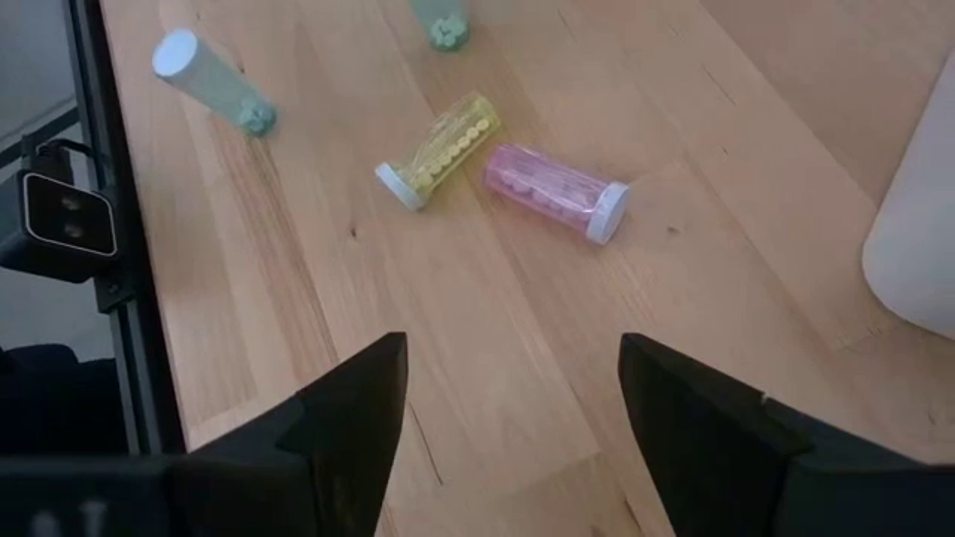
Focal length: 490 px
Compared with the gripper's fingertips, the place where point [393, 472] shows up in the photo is lower.
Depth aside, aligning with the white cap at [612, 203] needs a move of 1.7 inches to the right and 0.5 inches up.
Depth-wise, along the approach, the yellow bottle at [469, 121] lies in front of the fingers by 6.2 inches.
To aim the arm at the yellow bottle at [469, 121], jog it 0.6 inches to the left and 1.6 inches up.
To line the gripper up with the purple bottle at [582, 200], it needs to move 1.3 inches to the right.
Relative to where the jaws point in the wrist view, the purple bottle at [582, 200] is 0.4 inches up.
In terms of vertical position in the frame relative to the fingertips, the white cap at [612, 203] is further up.
